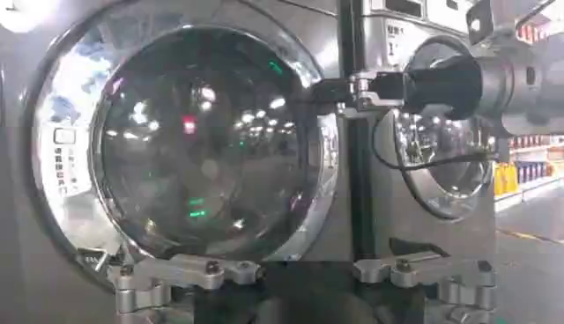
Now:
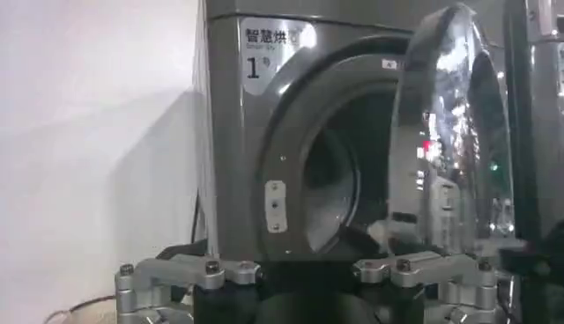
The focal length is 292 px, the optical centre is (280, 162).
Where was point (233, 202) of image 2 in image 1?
out of view
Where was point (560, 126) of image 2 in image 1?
hidden
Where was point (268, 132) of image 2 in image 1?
[39, 70]
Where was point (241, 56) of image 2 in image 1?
out of view
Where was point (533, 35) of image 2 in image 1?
[366, 9]
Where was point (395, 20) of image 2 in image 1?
out of view
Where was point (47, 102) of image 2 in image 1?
out of view
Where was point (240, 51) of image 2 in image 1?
out of view
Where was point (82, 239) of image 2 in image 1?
out of view
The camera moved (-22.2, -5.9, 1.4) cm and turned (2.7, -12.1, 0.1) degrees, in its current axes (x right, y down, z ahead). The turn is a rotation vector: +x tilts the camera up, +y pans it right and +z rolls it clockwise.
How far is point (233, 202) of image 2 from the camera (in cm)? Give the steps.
Same point in image 1: out of view, so can't triangulate
Depth by eye ≈ 44.8 cm
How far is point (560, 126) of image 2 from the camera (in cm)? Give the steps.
Same point in image 1: hidden, so can't triangulate
Depth by eye ≈ 66.6 cm
